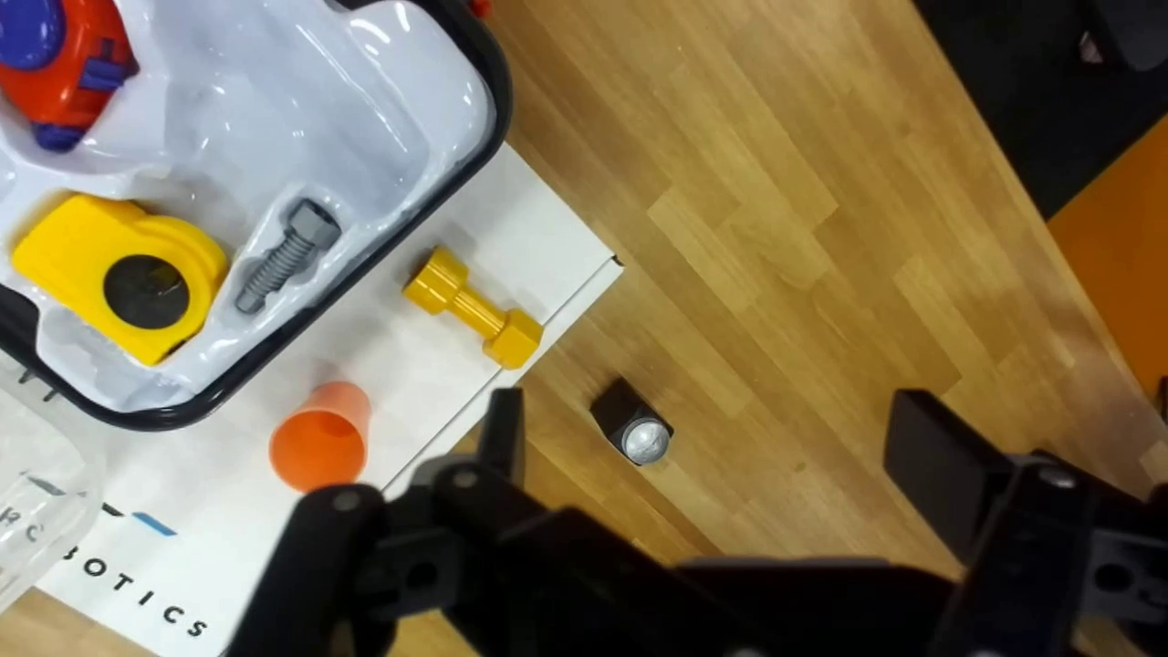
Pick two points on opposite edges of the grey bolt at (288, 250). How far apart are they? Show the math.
Real span ~ 5.5 cm
Edge pixels: (235, 305), (327, 212)
Span in the image = sqrt((327 - 235)**2 + (305 - 212)**2) = 131 px
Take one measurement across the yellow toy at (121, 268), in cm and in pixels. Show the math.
Real span ~ 5.0 cm
Edge pixels: (83, 321), (161, 215)
Span in the image = sqrt((161 - 83)**2 + (321 - 215)**2) = 132 px
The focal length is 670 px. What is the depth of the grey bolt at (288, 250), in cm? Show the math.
Distance = focal length * real span / span in the image = 670 * 5.5 / 131 = 28.1 cm
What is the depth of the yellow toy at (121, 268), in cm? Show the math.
Distance = focal length * real span / span in the image = 670 * 5.0 / 132 = 25.4 cm
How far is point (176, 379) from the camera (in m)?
0.275
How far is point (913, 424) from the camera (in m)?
0.148
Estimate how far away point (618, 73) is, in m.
0.434
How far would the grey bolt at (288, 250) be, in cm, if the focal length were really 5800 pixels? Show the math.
Distance = focal length * real span / span in the image = 5800 * 5.5 / 131 = 243.5 cm
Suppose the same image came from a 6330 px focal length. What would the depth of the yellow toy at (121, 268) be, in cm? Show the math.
Distance = focal length * real span / span in the image = 6330 * 5.0 / 132 = 239.8 cm
